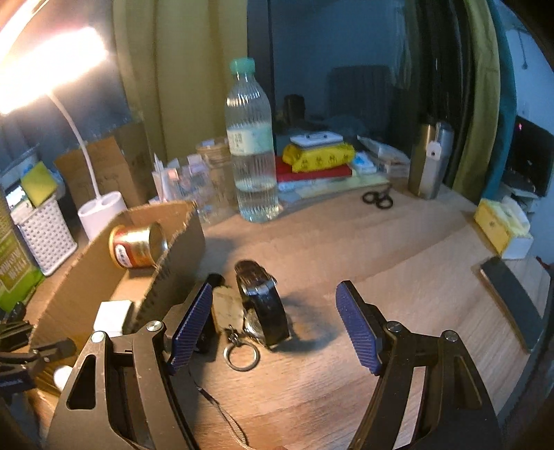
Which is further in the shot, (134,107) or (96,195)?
(134,107)

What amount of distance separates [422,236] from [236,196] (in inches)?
12.00

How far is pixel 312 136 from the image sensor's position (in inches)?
15.15

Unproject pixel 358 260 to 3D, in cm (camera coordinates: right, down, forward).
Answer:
(10.3, 4.2, 24.4)

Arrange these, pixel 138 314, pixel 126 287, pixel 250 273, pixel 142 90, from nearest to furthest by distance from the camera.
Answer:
pixel 138 314 < pixel 250 273 < pixel 126 287 < pixel 142 90

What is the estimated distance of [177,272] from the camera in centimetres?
18.4

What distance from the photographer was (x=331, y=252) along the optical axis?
0.260 meters

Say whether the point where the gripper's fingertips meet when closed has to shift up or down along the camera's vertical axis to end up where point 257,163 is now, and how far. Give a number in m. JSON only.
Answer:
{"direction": "up", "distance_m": 0.118}

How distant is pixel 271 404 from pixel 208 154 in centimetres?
31.5

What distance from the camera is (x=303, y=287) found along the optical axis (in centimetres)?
21.9

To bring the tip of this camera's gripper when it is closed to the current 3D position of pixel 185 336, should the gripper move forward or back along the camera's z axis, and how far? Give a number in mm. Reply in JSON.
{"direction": "back", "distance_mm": 57}

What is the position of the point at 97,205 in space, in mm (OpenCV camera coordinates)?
(-287, -34, 258)

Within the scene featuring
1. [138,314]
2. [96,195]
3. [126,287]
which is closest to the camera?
[138,314]

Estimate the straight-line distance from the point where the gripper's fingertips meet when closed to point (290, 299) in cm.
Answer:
8.9

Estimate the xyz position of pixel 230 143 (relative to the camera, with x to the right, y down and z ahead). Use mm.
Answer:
(-57, -108, 261)

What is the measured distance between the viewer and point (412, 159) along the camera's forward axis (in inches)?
13.44

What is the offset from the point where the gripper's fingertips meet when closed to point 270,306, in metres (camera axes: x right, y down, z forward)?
(-0.004, 0.019, 0.011)

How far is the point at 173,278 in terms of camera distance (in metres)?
0.176

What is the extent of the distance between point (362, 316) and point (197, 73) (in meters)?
0.442

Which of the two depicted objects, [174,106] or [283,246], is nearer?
[283,246]

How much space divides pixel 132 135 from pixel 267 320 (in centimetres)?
36.8

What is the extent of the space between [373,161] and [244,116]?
1.113 ft

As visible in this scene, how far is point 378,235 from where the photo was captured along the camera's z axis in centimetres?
27.8

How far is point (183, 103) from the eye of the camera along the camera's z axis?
339mm

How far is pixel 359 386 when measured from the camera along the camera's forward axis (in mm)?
126

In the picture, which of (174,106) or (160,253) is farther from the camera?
(174,106)

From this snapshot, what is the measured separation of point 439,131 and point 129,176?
0.535 metres
